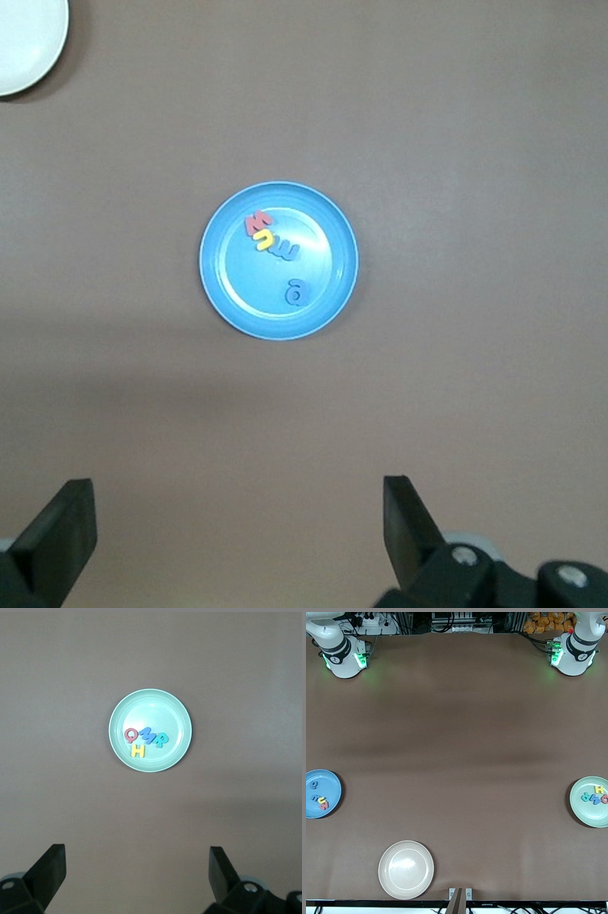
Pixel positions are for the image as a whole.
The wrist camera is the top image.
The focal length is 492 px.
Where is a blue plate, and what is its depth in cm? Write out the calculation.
Location: (313, 236)
Edges: (199, 261), (358, 261)
Apparent size = 358 - 199 = 159 px
True size ≈ 20.0 cm
Depth = focal length · true size / apparent size = 492 · 20.0 / 159 = 61.9 cm
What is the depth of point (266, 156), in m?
0.623
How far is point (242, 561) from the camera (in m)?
0.675
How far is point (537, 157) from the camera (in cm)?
61.6
